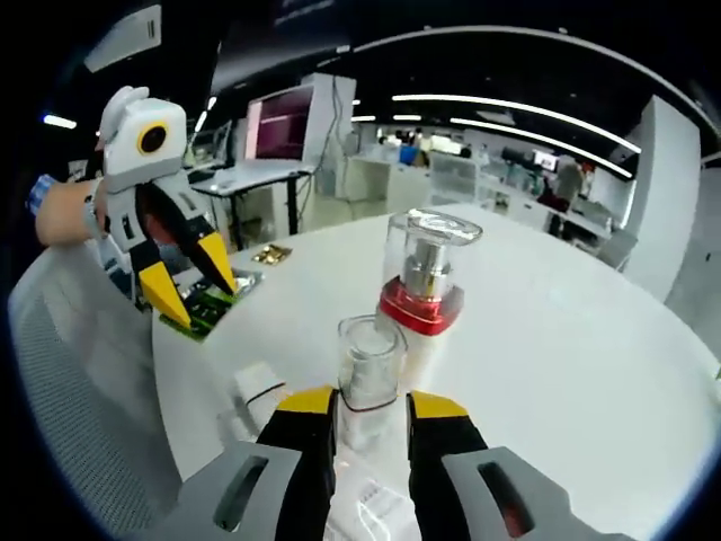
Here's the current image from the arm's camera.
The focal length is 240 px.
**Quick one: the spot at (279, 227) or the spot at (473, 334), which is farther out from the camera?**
The spot at (279, 227)

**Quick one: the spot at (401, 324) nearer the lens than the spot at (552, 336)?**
Yes

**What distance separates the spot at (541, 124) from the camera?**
292 centimeters

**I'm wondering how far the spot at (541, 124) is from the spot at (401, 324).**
513 centimeters

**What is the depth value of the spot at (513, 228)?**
77 centimeters

